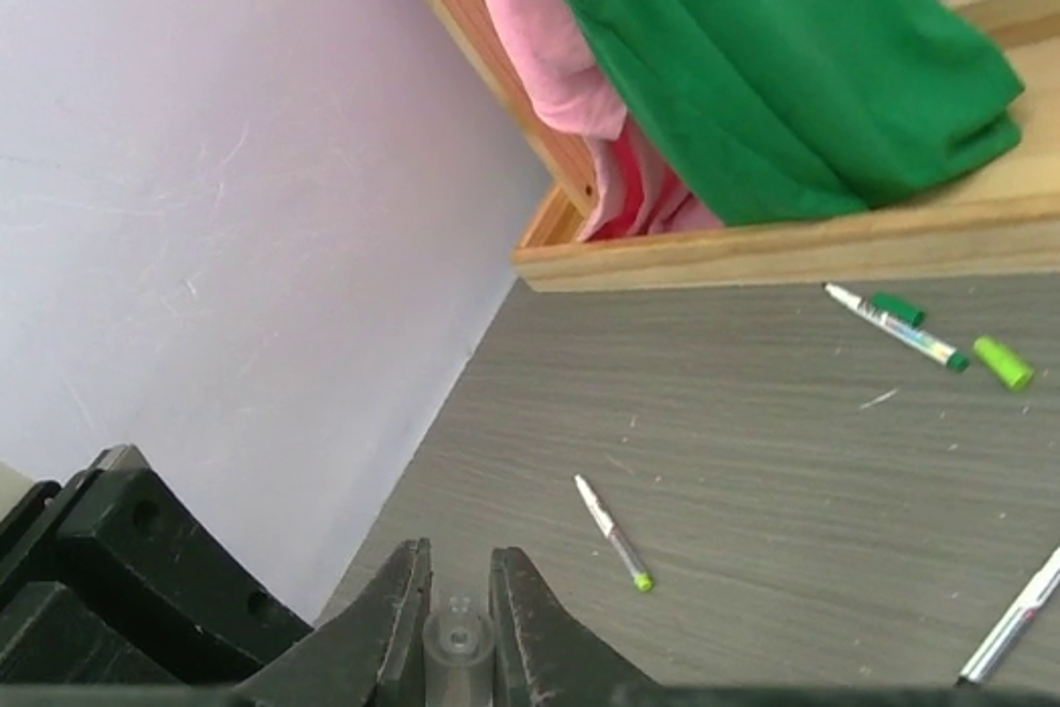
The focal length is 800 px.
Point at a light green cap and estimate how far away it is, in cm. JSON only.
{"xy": [1002, 361], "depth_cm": 47.1}
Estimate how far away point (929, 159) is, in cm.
53.9
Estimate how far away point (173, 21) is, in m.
0.659
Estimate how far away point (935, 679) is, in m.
0.412
